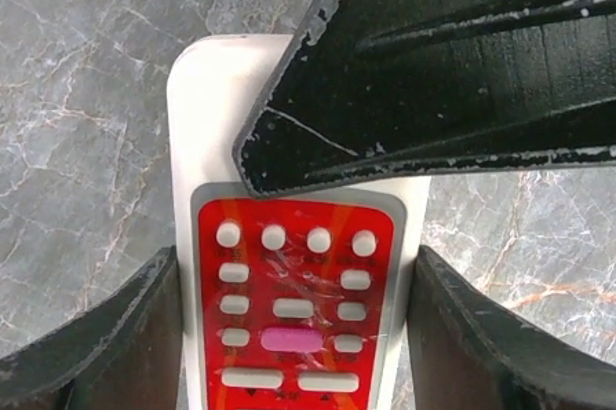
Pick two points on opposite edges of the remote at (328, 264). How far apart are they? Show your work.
True span: about 5.1 cm
Edge pixels: (180, 273), (413, 259)
Span in pixels = sqrt((413 - 180)^2 + (273 - 259)^2) = 233 px
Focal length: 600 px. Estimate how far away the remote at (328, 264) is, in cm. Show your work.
Distance = focal length * true span / span in pixels = 600 * 5.1 / 233 = 13.1 cm
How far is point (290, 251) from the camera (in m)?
0.13
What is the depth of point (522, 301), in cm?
25.6
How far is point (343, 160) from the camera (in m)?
0.10
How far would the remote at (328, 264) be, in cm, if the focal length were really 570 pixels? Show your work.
Distance = focal length * true span / span in pixels = 570 * 5.1 / 233 = 12.5 cm
